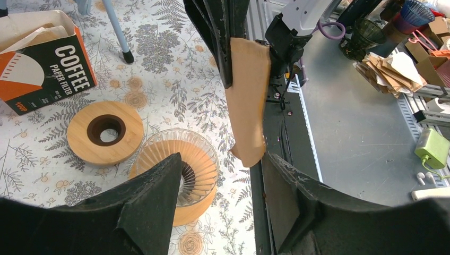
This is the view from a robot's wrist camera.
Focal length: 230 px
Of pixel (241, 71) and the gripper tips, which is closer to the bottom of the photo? The gripper tips
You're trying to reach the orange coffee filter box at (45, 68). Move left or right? Left
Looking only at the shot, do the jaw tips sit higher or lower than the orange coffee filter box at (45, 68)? Lower
